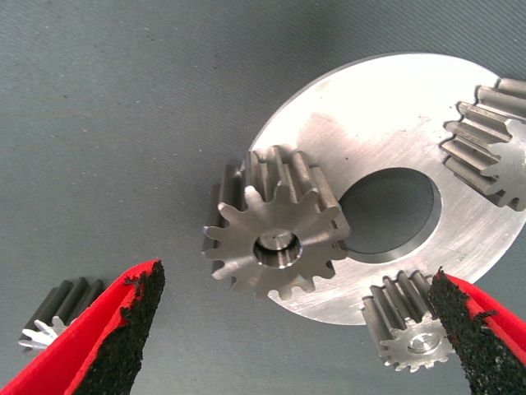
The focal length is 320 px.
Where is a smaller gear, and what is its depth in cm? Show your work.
Pixel: (408, 332)
Endpoints: (388, 278), (420, 366)
Apparent size = sqrt((420 - 388)**2 + (366 - 278)**2) = 94 px
True size ~ 4.3 cm
Depth = focal length * true size / apparent size = 320 * 4.3 / 94 = 14.6 cm
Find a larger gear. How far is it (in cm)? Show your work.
Pixel: (276, 228)
Endpoints: (204, 256), (334, 197)
Apparent size = sqrt((334 - 204)**2 + (256 - 197)**2) = 143 px
True size ~ 4.6 cm
Depth = focal length * true size / apparent size = 320 * 4.6 / 143 = 10.3 cm
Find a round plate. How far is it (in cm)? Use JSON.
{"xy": [373, 115], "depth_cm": 12.0}
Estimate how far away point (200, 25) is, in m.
0.109
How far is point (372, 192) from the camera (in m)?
0.145
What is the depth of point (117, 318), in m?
0.070
